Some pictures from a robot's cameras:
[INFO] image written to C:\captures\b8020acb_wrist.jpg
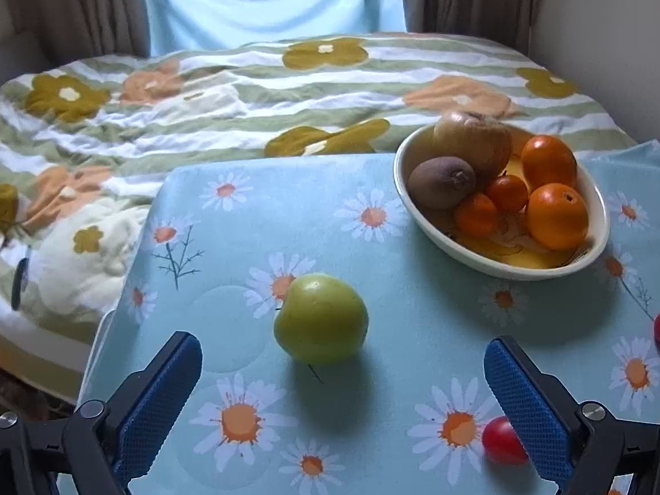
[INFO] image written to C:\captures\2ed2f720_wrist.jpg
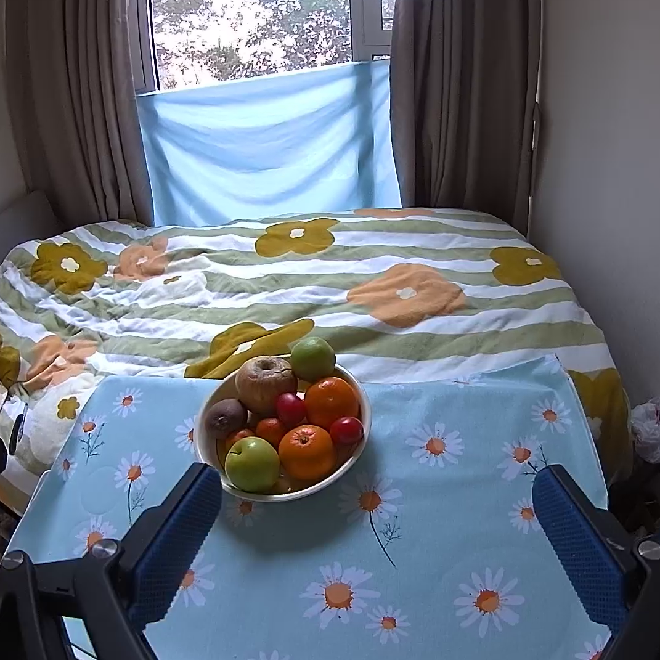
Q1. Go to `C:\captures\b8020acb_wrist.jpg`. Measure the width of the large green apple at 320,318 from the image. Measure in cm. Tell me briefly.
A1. The large green apple at 320,318 measures 5.2 cm across.

